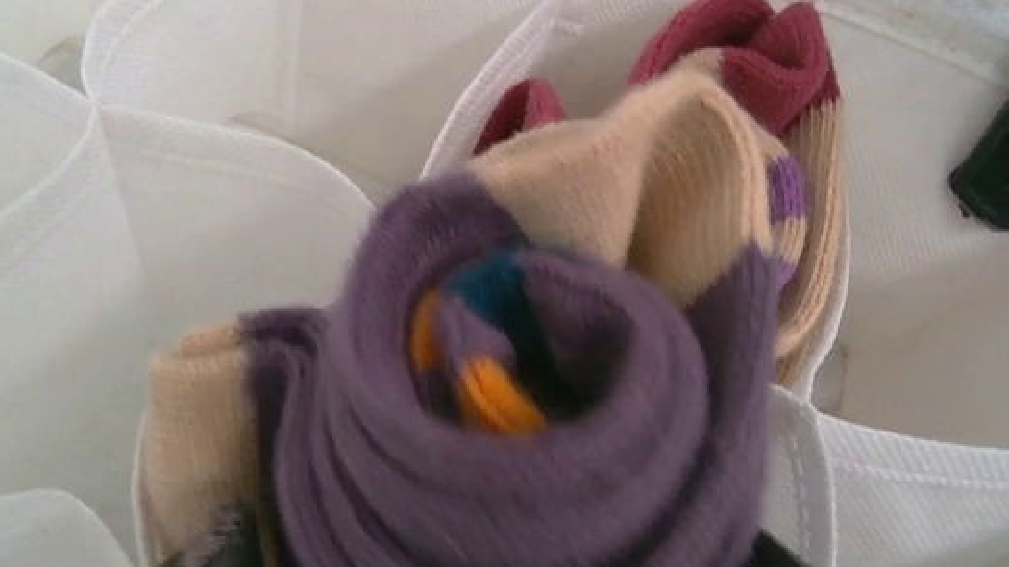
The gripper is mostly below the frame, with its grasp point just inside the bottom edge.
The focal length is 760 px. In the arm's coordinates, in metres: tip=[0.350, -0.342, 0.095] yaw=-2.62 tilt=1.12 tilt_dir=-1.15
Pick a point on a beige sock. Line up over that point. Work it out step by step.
Beige sock: at (683, 172)
Going straight down, the gripper lands at: (479, 549)
Error right in the picture ~ 0.016 m
Error up in the picture ~ 0.031 m
Picture right, in the arm's axes = (cos(yaw), sin(yaw)) = (cos(-2.62), sin(-2.62)) = (-0.867, -0.498)
Picture up, in the arm's axes = (-sin(yaw), cos(yaw)) = (0.498, -0.867)
Move = error right * picture right + error up * picture up = 0.016 * (-0.867, -0.498) + 0.031 * (0.498, -0.867) = (0.002, -0.035) m
Target = tip + move = (0.350, -0.342) + (0.002, -0.035) = (0.352, -0.377) m
Distance to move = sqrt(0.002**2 + (-0.035)**2) = 0.035 m
Lined up to begin with (within 0.02 m)? 0.035 >= 0.02, so no
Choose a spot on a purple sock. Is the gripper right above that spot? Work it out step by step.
Purple sock: at (510, 481)
Going straight down, the gripper lands at: (479, 549)
Error right in the picture ~ -0.006 m, ignoring height (the point only appears right of the landing spot because of the viewpoint)
Error up in the picture ~ -0.006 m, ignoring height (the point only appears above the landing spot because of the viewpoint)
Picture right, in the arm's axes = (cos(yaw), sin(yaw)) = (cos(-2.62), sin(-2.62)) = (-0.867, -0.498)
Picture up, in the arm's axes = (-sin(yaw), cos(yaw)) = (0.498, -0.867)
Move = error right * picture right + error up * picture up = -0.006 * (-0.867, -0.498) + (-0.006) * (0.498, -0.867) = (0.002, 0.008) m
Target = tip + move = (0.350, -0.342) + (0.002, 0.008) = (0.352, -0.334) m
Distance to move = sqrt(0.002**2 + 0.008**2) = 0.008 m
Lined up (within 0.02 m)? 0.008 < 0.02, so yes
